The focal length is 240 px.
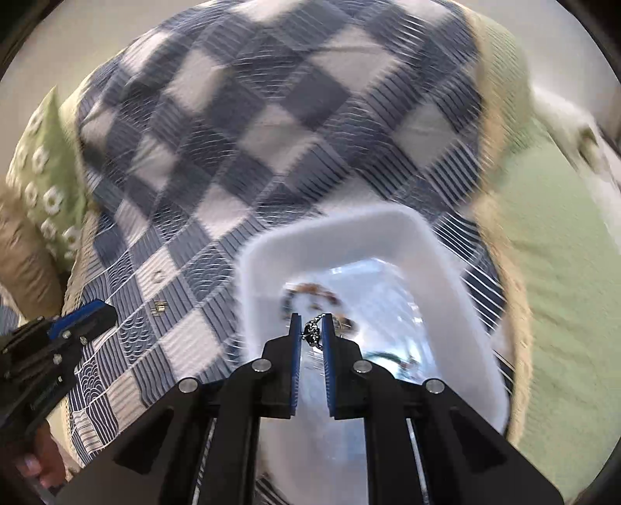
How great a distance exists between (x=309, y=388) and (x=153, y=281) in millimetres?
289

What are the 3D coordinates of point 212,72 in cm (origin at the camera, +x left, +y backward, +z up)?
(12.4, -21.9, 24.0)

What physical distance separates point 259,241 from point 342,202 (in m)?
0.15

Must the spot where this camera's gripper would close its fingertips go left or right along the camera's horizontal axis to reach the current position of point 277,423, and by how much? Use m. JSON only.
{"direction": "left", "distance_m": 0.027}

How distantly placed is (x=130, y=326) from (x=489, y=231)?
541 mm

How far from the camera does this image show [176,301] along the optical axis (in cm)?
30.6

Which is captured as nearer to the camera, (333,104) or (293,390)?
(293,390)

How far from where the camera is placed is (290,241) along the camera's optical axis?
26.7 cm

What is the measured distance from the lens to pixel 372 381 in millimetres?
66

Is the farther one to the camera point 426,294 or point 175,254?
point 175,254

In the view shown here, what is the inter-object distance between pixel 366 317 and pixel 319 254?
0.309 ft

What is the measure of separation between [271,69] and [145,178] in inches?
10.61

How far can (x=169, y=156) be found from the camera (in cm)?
29.9

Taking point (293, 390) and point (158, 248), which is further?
point (158, 248)

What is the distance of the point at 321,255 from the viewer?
29.0 centimetres

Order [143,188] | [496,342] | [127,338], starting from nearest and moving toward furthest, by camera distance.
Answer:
[496,342] < [127,338] < [143,188]

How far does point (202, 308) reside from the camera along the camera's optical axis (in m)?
0.30

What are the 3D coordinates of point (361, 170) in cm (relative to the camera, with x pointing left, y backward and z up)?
(-7.4, -31.0, 12.1)

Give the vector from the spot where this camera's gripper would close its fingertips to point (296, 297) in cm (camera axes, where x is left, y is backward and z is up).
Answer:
(1.6, -15.9, -1.1)

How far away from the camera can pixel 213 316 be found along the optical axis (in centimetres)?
28.8

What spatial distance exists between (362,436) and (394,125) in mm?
371

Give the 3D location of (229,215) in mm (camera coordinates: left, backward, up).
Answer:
(127, -368, 69)

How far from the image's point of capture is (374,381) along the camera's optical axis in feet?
0.22

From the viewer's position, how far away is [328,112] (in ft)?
0.86

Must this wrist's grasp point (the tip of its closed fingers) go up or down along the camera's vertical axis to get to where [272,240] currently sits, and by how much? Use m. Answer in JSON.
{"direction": "up", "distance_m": 0.056}

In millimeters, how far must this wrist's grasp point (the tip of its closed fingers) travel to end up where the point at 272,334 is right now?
121

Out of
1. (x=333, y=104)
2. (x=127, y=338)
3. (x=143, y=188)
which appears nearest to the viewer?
(x=333, y=104)
